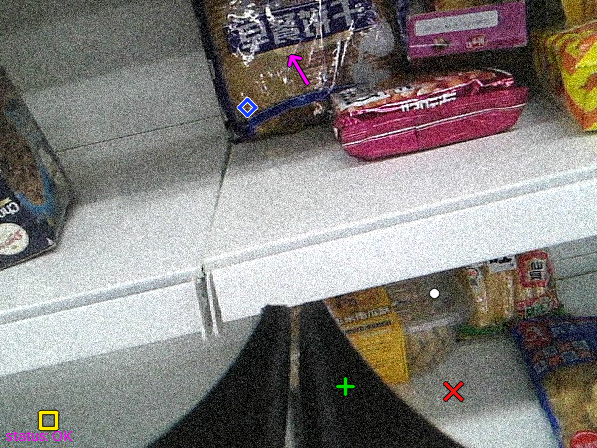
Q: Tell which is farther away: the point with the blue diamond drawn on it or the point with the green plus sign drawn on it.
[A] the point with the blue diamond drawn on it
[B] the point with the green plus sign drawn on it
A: A
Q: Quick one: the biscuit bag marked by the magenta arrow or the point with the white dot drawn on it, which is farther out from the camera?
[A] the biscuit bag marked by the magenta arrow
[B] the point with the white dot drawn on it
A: B
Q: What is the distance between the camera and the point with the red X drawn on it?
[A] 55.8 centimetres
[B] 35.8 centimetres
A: A
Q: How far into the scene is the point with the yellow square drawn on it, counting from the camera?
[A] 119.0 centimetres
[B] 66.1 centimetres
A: B
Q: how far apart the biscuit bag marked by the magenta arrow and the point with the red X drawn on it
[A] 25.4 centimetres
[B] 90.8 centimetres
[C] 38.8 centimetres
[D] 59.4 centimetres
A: C
